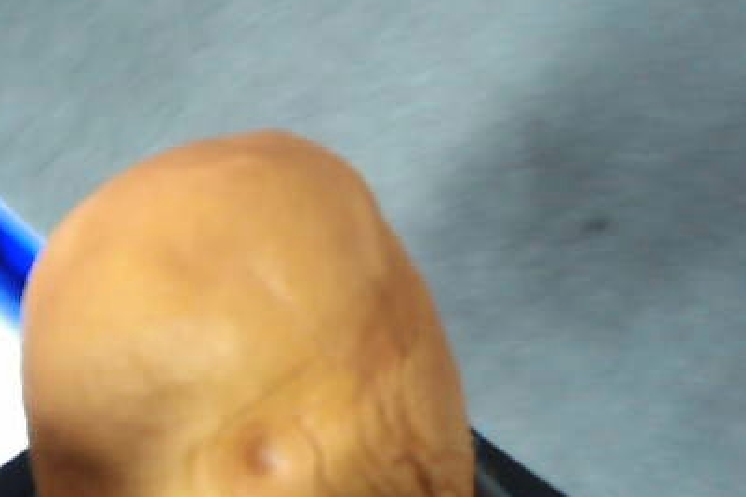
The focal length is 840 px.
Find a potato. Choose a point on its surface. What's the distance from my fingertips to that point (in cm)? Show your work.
Where the fingertips would meet: pixel (276, 440), depth ≈ 13.4 cm
Potato: pixel (246, 484), depth ≈ 8.6 cm
Forward = object depth - fingertip depth = 8.6 - 13.4 = -4.8 cm
Right of the fingertips ≈ -0.3 cm
Down from the fingertips ≈ -0.5 cm
Total distance = √(forward² + right² + down²) = √((-4.8)² + (-0.3)² + (-0.5)²) = 4.8 cm
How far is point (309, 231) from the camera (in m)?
0.093
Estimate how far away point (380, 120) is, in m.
0.293
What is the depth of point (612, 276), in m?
0.296
